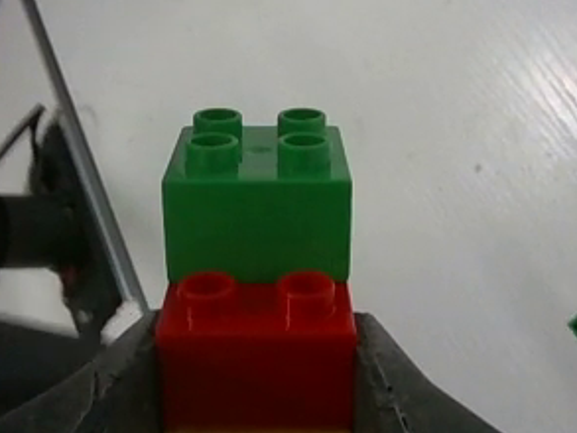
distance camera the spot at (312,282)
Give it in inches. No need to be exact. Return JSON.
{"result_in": 5}
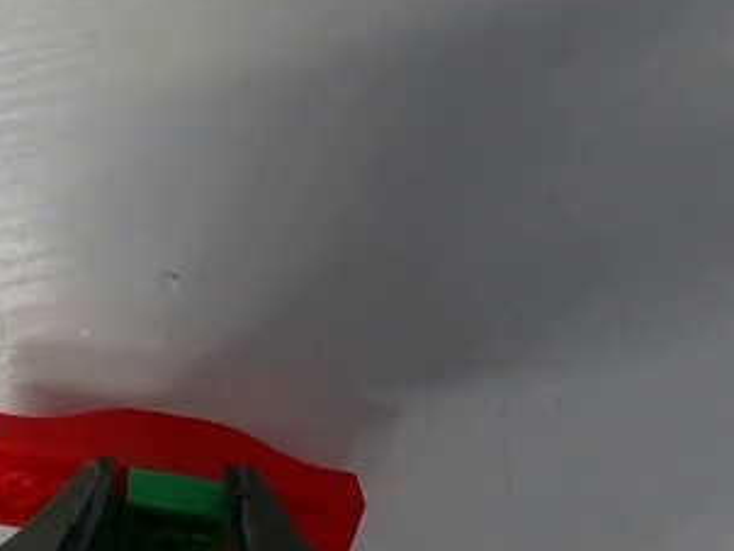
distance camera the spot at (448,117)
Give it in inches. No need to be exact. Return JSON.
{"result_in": 6}
